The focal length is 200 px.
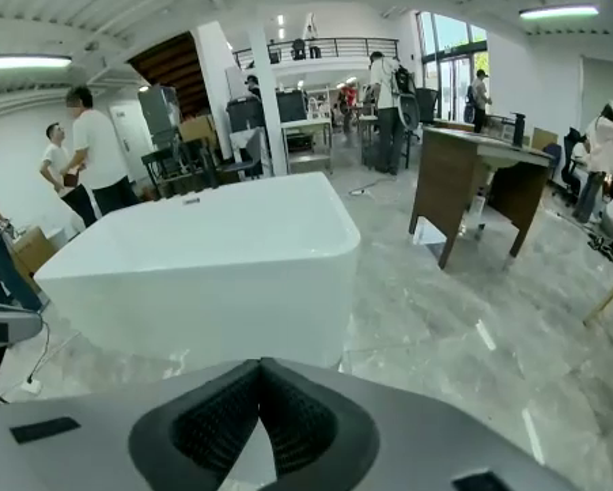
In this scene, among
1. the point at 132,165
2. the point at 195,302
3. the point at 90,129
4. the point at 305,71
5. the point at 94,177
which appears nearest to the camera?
the point at 195,302

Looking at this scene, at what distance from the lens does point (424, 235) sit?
1.552 meters

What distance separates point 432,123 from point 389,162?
1343mm

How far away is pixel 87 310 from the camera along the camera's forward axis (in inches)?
21.36

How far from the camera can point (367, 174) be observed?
9.632 feet

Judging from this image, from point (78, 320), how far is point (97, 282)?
0.506 metres

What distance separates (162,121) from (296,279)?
3.787 m

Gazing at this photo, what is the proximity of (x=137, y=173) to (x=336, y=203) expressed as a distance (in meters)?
5.079

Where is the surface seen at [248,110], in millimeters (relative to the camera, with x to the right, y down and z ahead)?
(-836, -2143, 2828)

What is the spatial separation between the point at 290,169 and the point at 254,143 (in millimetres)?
1047

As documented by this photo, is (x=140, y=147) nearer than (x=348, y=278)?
No

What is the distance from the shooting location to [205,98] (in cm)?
345.0

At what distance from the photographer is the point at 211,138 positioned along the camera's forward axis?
113.04 inches

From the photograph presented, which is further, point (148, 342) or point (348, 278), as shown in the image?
point (148, 342)

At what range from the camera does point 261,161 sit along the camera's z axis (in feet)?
8.812

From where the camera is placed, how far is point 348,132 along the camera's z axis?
183.21 inches

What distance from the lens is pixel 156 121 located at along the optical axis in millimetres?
2561

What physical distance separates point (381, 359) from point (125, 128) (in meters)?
5.760

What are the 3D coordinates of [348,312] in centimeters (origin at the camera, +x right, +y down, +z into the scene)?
(13.6, 20.6, 63.0)

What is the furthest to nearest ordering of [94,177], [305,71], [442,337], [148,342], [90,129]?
[305,71] → [94,177] → [90,129] → [442,337] → [148,342]

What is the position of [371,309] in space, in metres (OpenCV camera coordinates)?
(0.334, 0.316, 1.008)

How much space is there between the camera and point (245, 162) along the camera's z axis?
2.420m

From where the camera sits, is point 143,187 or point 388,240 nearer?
point 388,240
